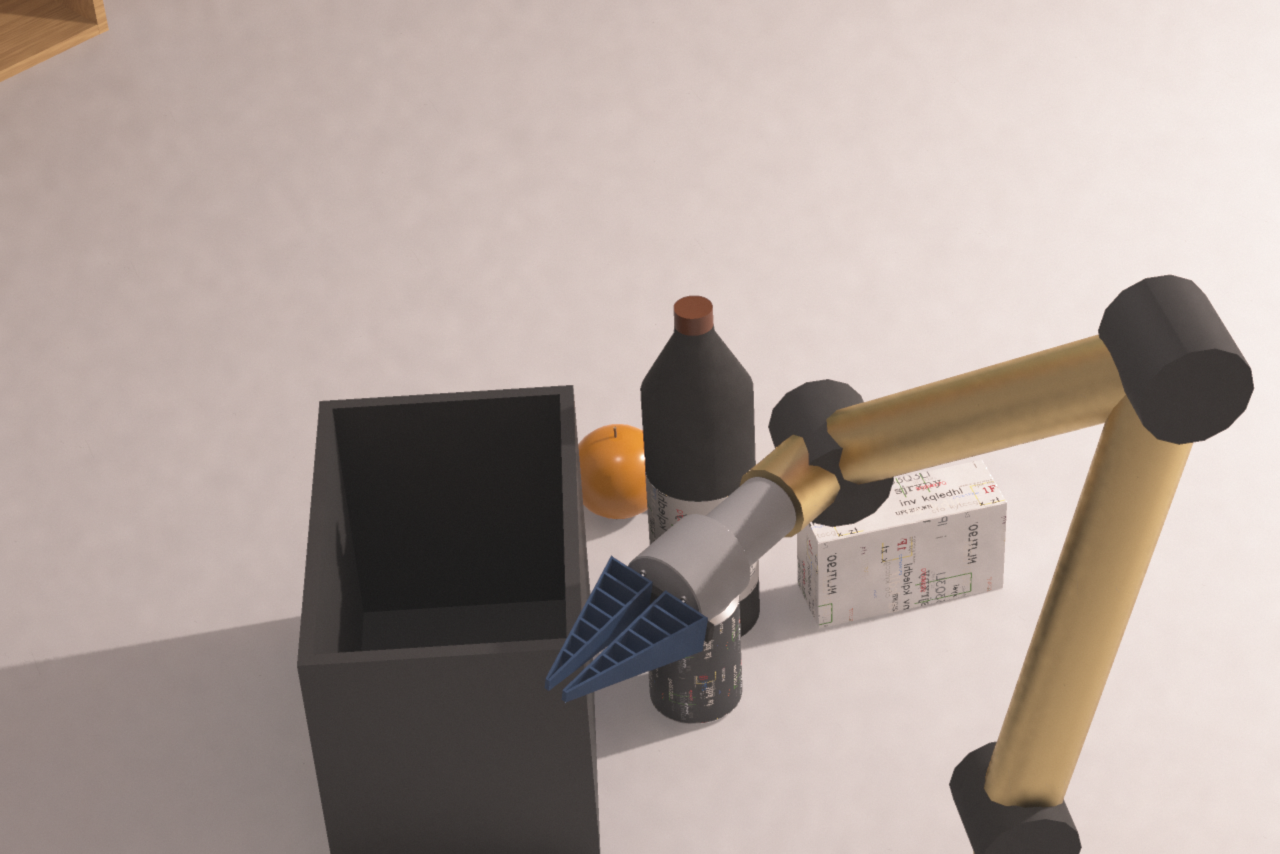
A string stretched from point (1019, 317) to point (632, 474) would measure 0.46 m.
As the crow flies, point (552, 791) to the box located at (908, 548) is 0.39 m.
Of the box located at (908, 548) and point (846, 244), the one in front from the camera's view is the box located at (908, 548).
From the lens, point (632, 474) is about 2.28 m away.
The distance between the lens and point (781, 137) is 2.78 m.
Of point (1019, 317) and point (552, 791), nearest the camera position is point (552, 791).
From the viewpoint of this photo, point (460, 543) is 2.20 m away.
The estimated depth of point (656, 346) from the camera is 2.52 m.
